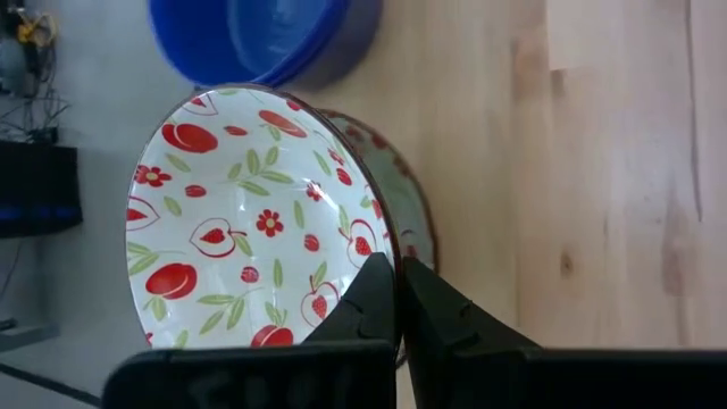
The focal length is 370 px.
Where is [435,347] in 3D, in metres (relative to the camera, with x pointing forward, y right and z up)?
(0.067, 0.013, -0.025)

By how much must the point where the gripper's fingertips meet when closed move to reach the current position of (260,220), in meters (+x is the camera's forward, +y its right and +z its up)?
(0.053, -0.057, 0.014)

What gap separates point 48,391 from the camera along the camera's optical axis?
2270 millimetres

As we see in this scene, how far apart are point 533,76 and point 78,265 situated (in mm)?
2761

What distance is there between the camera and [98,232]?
2.143m

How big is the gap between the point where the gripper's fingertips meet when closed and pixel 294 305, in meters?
0.068

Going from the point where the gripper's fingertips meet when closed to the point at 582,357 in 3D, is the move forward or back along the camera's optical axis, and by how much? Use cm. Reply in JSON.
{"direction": "back", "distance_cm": 7.3}

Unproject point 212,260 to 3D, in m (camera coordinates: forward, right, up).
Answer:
(0.163, -0.068, -0.023)

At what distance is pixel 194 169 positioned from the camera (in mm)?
152

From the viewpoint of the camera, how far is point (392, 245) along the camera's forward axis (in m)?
0.102

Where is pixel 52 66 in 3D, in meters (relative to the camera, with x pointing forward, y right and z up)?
(2.443, -2.107, 0.953)

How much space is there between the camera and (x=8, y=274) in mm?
2577

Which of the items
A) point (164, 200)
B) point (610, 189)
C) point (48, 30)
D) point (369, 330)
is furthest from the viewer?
point (48, 30)

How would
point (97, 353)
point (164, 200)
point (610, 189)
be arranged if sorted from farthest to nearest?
point (97, 353) > point (610, 189) > point (164, 200)

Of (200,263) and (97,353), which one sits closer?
(200,263)

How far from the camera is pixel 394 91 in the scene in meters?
0.245

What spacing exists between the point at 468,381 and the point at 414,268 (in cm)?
4.1

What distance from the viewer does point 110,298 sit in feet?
6.771

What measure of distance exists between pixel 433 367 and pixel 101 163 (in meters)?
2.626

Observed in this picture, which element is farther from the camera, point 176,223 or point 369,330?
point 176,223

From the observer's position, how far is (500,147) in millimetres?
217

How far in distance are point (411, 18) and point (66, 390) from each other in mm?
2951

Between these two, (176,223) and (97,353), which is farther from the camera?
(97,353)

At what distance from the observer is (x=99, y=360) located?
6.854 feet

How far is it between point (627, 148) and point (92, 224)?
2.655 m

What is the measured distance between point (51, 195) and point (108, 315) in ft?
2.579

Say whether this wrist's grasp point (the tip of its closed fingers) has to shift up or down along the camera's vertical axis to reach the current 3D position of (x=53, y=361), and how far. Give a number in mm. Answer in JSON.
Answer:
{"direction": "down", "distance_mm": 946}
